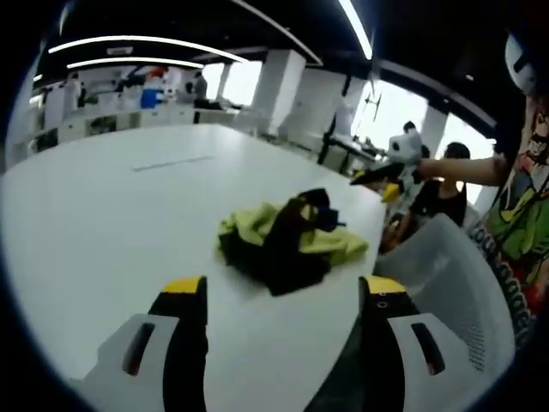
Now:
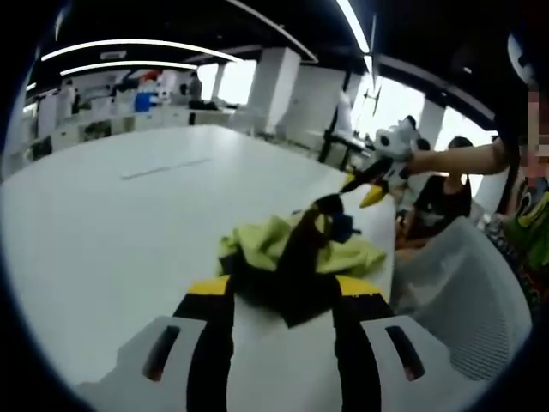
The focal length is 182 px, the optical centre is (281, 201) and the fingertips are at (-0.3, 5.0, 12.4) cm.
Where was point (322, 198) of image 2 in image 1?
[309, 191]
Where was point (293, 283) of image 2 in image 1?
[278, 258]
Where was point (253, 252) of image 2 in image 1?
[246, 230]
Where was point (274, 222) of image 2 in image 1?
[264, 207]
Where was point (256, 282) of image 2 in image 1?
[246, 257]
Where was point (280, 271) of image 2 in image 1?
[266, 247]
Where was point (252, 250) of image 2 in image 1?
[245, 227]
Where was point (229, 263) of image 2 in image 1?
[226, 240]
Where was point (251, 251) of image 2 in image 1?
[244, 229]
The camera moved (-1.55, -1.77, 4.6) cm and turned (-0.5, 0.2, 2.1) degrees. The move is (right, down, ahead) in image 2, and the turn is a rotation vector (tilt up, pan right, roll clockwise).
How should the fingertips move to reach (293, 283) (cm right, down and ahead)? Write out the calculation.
Same point in image 1: (278, 258)
Lens distortion: too large to triangulate
Estimated depth ≈ 18.7 cm
Right of the camera ≈ 1.4 cm
Down from the camera ≈ 9.0 cm
From the fingertips = (right, down, depth) − fingertips = (1.4, 9.0, 18.7) − (-0.3, 5.0, 12.4) = (1.7, 4.0, 6.3) cm
Between the fingers? no
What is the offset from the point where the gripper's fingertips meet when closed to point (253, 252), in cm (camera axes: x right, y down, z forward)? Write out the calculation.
Same point in image 1: (246, 230)
Lens distortion: too large to triangulate
Estimated depth ≈ 19.0 cm
Right of the camera ≈ -3.0 cm
Down from the camera ≈ 5.5 cm
From the fingertips = (right, down, depth) − fingertips = (-3.0, 5.5, 19.0) − (-0.3, 5.0, 12.4) = (-2.7, 0.5, 6.6) cm
Between the fingers? no
